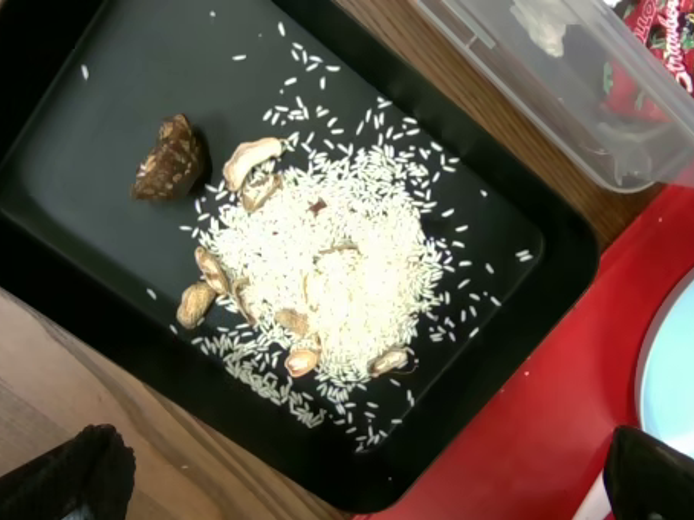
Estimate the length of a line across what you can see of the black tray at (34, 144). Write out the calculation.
Real size: about 19.2 cm
Opposite edges: (140, 379), (368, 34)
Size in pixels = sqrt((368 - 140)^2 + (379 - 34)^2) = 414 px
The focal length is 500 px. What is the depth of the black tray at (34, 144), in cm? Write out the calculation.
Depth = focal length * real size / size in pixels = 500 * 19.2 / 414 = 23.2 cm
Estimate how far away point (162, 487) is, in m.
0.289
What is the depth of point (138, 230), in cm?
25.4
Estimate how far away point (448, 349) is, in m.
0.276
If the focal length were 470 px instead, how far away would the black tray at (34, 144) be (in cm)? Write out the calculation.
Depth = focal length * real size / size in pixels = 470 * 19.2 / 414 = 21.8 cm
